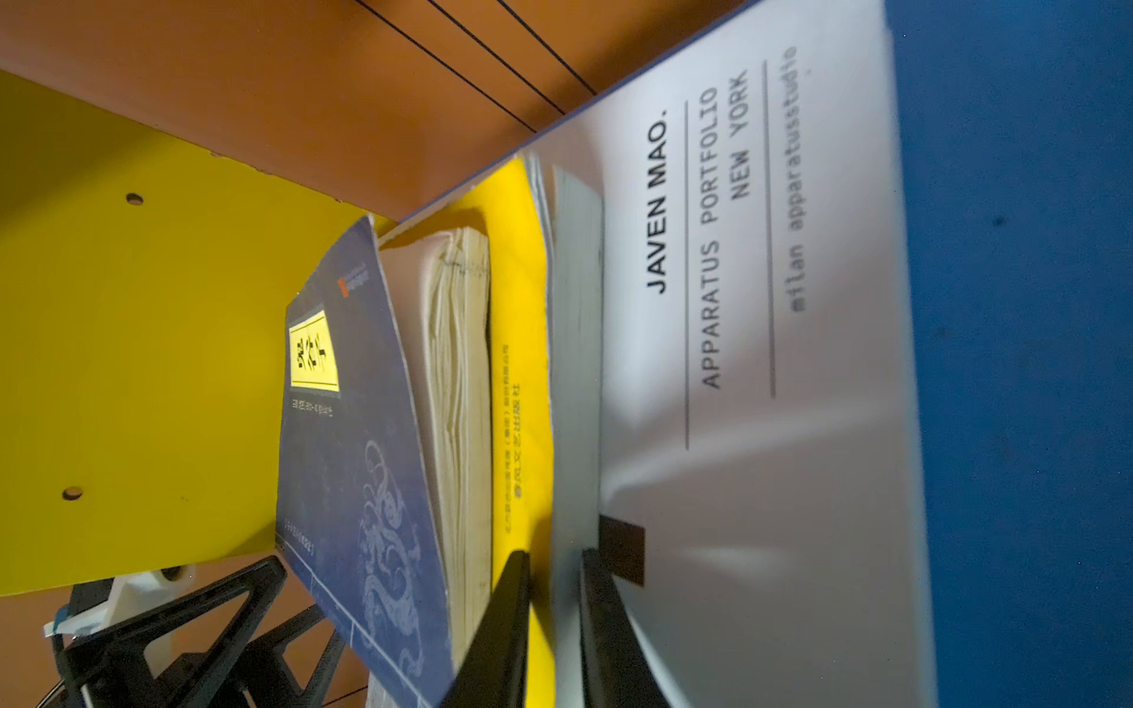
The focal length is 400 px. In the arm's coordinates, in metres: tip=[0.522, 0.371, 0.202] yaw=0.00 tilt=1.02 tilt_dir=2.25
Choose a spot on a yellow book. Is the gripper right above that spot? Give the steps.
Yellow book: at (521, 397)
Where the gripper would land: (548, 570)
Gap right in the image ≈ -0.001 m
Gap up in the image ≈ 0.038 m
Image right, in the arm's axes = (cos(yaw), sin(yaw)) = (cos(0.00), sin(0.00)) = (1.000, 0.000)
Image up, in the arm's axes = (-sin(yaw), cos(yaw)) = (0.000, 1.000)
Move = gap right × image right + gap up × image up = -0.001 × (1.000, 0.000) + 0.038 × (0.000, 1.000) = (-0.001, 0.038) m
Goal = tip + move = (0.522, 0.371) + (-0.001, 0.038) = (0.521, 0.409) m
Length of the move = √((-0.001)² + 0.038²) = 0.038 m
Lined up (within 0.02 m)? 0.038 ≥ 0.02, so no
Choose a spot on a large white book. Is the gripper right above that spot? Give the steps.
Large white book: at (766, 429)
Where the gripper would land: (548, 570)
Gap right in the image ≈ 0.048 m
Gap up in the image ≈ 0.029 m
Image right, in the arm's axes = (cos(yaw), sin(yaw)) = (cos(0.00), sin(0.00)) = (1.000, 0.000)
Image up, in the arm's axes = (-sin(yaw), cos(yaw)) = (0.000, 1.000)
Move = gap right × image right + gap up × image up = 0.048 × (1.000, 0.000) + 0.029 × (0.000, 1.000) = (0.048, 0.029) m
Goal = tip + move = (0.522, 0.371) + (0.048, 0.029) = (0.570, 0.400) m
Length of the move = √(0.048² + 0.029²) = 0.056 m
Lined up (within 0.02 m)? 0.056 ≥ 0.02, so no
